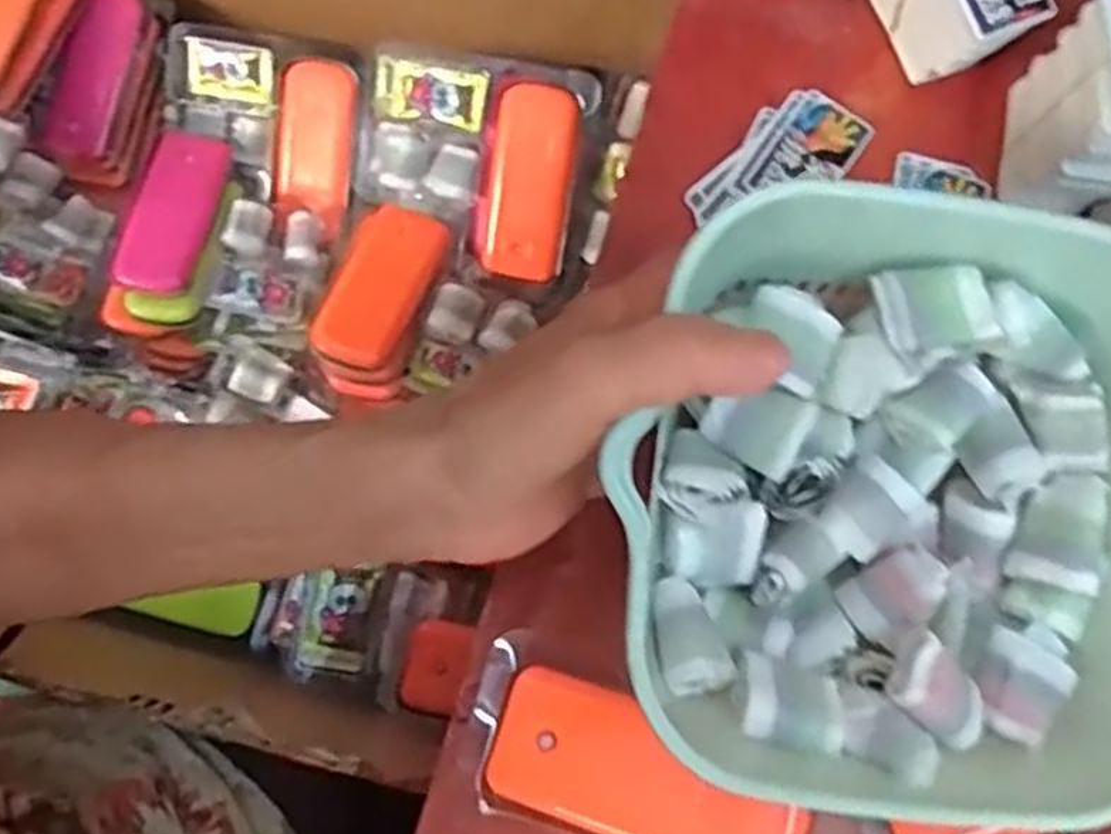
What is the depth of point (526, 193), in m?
0.55
